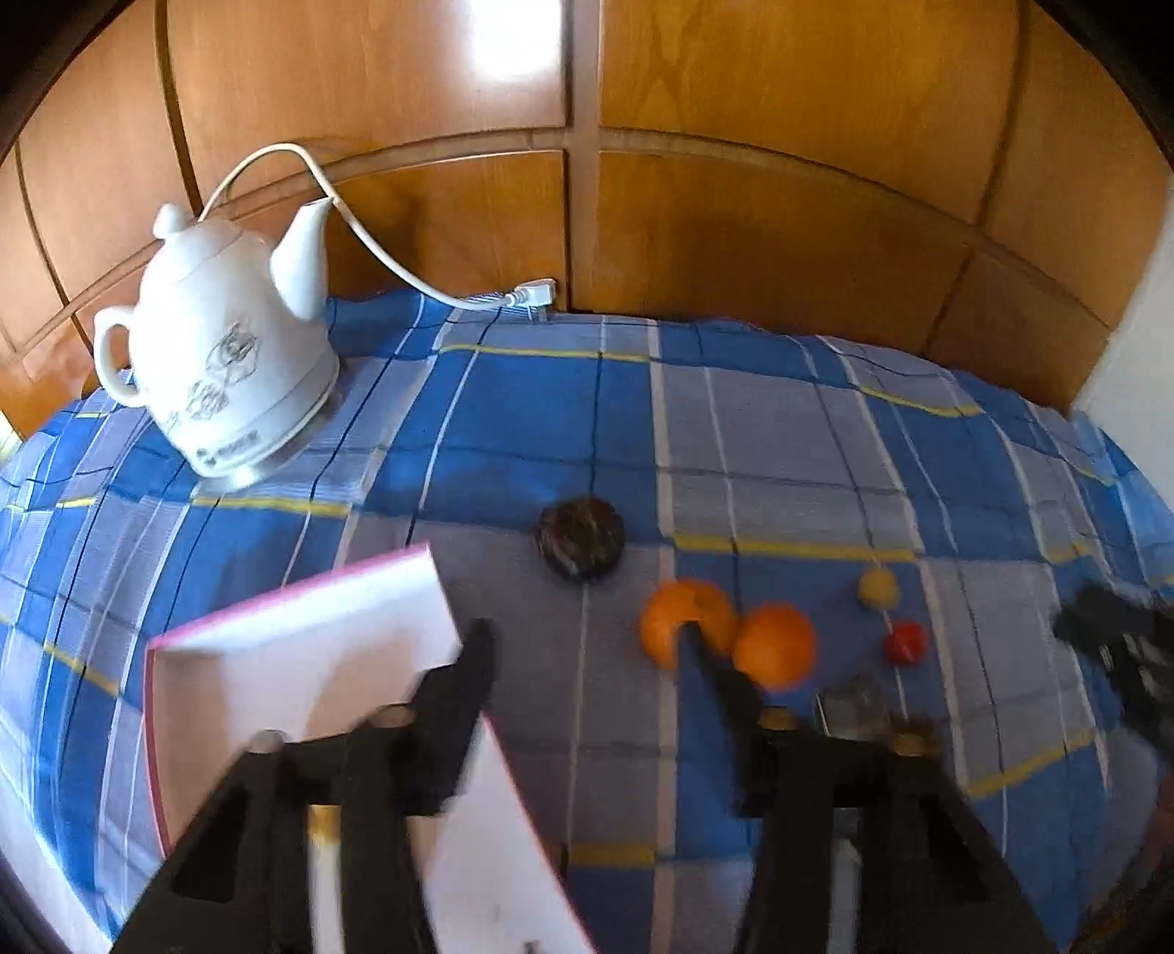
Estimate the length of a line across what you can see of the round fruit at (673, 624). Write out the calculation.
True size ~ 4.2 cm
Endpoints: (639, 633), (733, 609)
Size in pixels = sqrt((733 - 639)**2 + (633 - 609)**2) = 97 px
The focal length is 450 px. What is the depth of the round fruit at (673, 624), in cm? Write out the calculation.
Depth = focal length * true size / size in pixels = 450 * 4.2 / 97 = 19.5 cm
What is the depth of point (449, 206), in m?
0.299
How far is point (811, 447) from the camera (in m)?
0.280
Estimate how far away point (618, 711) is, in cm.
18.5
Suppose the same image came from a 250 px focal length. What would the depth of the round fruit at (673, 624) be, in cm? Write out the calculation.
Depth = focal length * true size / size in pixels = 250 * 4.2 / 97 = 10.8 cm
